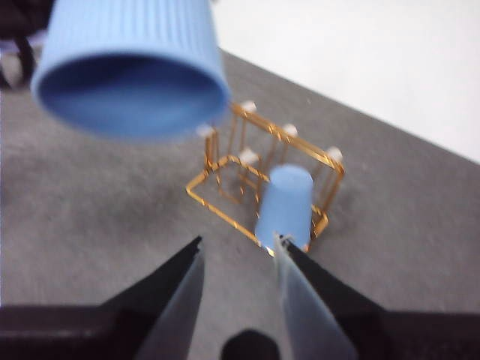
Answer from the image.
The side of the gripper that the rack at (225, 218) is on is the left.
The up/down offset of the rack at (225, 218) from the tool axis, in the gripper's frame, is 8 inches down.
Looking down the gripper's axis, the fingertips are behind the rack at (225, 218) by 15 inches.
